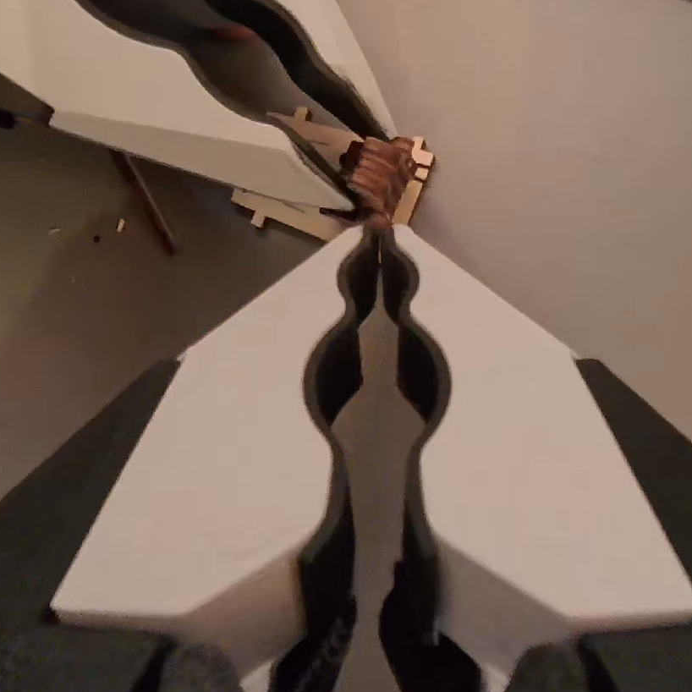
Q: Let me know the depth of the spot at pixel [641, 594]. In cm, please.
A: Roughly 6.6 cm.
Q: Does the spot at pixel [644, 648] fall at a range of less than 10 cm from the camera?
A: Yes
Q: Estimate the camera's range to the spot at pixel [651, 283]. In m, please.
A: It's 0.157 m away.
